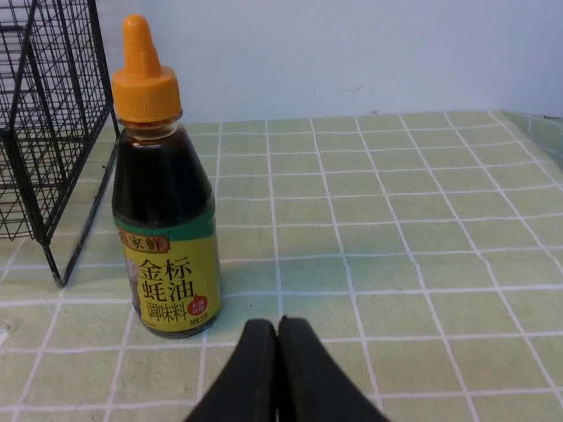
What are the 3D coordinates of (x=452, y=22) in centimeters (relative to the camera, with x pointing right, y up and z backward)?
(16.4, 18.2, -52.6)

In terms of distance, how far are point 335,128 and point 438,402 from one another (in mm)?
326

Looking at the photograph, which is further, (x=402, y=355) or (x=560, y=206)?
(x=560, y=206)

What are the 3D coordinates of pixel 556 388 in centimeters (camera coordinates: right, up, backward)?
(14.5, -9.4, -28.7)

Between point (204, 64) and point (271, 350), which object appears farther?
point (204, 64)

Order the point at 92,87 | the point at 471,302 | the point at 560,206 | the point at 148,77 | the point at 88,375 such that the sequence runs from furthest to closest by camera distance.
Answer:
the point at 92,87 > the point at 560,206 > the point at 471,302 > the point at 88,375 > the point at 148,77

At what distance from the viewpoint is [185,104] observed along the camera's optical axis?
0.549 metres

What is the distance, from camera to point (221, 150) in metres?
0.507

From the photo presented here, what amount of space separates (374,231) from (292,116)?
0.213 meters

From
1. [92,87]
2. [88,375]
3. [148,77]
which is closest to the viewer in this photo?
[148,77]

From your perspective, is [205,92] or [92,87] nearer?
[92,87]

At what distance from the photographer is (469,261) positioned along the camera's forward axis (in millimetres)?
374

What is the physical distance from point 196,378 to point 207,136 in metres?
0.297

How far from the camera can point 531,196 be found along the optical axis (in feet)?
1.449

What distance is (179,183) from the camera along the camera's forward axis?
264 mm

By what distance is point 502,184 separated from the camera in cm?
45.6

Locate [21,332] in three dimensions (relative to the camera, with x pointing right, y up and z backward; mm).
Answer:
(-158, -74, -317)

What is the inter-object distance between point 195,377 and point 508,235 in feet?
0.821

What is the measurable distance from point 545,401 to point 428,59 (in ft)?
1.201

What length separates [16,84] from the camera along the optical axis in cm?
29.3

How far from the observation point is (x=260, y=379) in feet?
0.286

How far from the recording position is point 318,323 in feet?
1.060

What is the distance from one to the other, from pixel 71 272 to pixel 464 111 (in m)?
0.425
